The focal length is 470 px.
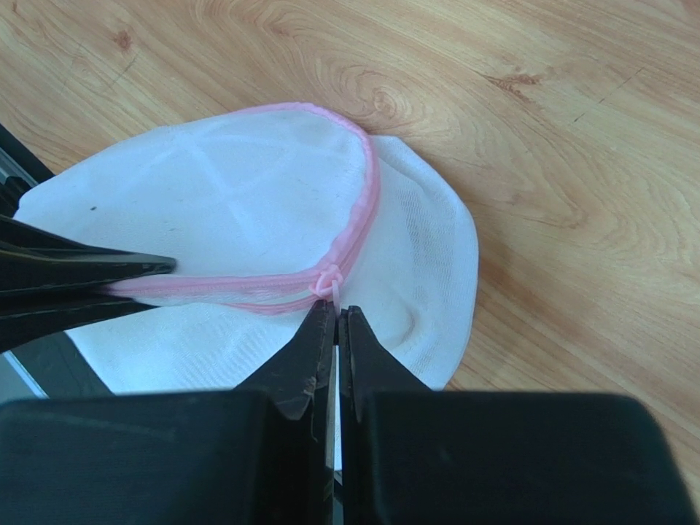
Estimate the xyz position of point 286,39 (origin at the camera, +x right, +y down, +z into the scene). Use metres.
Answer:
(-0.036, -0.126, 0.264)

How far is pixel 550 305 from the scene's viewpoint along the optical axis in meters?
0.213

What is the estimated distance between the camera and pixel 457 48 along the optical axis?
225mm

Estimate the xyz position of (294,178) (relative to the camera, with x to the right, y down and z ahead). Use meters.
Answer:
(-0.021, -0.032, 0.177)

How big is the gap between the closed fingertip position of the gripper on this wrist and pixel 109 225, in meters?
0.091

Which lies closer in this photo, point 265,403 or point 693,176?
point 265,403

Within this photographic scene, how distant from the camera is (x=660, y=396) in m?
0.197

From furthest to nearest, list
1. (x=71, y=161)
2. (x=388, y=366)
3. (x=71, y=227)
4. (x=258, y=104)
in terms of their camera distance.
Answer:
(x=71, y=161) → (x=258, y=104) → (x=71, y=227) → (x=388, y=366)

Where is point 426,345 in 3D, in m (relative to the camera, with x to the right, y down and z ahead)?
(0.033, 0.035, 0.201)

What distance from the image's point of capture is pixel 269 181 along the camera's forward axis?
176 mm

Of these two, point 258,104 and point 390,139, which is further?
point 258,104

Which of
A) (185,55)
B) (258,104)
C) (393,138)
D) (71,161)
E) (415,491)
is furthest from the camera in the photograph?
(71,161)

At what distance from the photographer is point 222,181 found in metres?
0.176

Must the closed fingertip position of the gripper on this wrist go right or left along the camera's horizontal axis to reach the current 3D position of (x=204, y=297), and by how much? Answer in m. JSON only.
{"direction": "left", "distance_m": 0.041}

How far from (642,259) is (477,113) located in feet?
0.316

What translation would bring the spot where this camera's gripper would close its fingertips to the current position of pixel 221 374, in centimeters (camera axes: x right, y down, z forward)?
(-4.0, 2.1, 0.8)

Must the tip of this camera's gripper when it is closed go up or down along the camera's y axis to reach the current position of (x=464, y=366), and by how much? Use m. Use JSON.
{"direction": "down", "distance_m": 0.034}

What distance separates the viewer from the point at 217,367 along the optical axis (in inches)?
6.21

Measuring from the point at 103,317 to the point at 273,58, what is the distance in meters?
0.193

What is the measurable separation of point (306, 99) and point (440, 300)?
0.446 feet

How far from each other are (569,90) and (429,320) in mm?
118

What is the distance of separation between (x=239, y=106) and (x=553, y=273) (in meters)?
0.197

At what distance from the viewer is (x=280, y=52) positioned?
26.6 cm

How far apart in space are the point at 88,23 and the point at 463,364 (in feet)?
1.129

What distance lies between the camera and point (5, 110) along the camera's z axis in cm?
37.6

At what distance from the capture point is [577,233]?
20.7 cm

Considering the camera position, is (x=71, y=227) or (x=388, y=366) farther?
(x=71, y=227)
